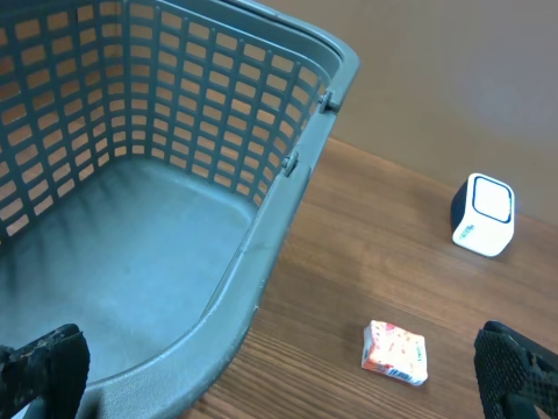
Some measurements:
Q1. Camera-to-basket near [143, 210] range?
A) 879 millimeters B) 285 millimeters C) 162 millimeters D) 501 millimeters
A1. D

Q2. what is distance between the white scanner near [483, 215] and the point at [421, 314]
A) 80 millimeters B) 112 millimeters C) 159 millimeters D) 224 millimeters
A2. D

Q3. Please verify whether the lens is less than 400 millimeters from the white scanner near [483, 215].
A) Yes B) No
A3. B

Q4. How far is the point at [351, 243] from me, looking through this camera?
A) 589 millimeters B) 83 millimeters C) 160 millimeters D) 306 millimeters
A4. A

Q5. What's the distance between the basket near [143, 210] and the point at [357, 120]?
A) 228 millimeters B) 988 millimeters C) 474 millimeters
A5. C

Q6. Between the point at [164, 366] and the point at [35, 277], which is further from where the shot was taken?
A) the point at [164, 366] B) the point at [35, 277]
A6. B

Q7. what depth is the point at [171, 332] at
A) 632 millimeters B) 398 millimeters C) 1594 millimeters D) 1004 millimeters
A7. B

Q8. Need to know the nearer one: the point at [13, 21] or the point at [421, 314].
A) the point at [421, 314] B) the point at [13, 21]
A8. B

